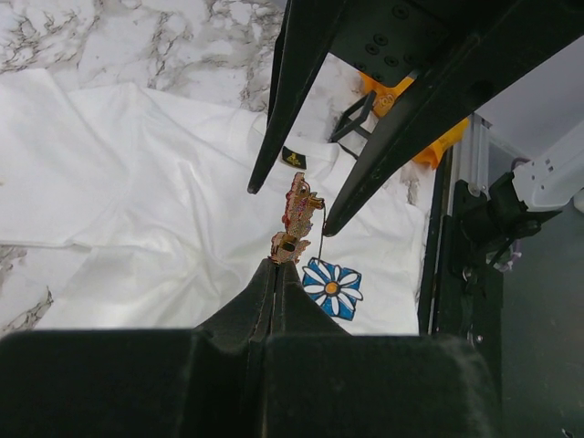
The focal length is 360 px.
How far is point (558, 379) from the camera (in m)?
0.57
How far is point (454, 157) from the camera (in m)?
0.69
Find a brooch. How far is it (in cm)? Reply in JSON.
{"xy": [297, 210], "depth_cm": 14.8}
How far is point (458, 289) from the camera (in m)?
0.55
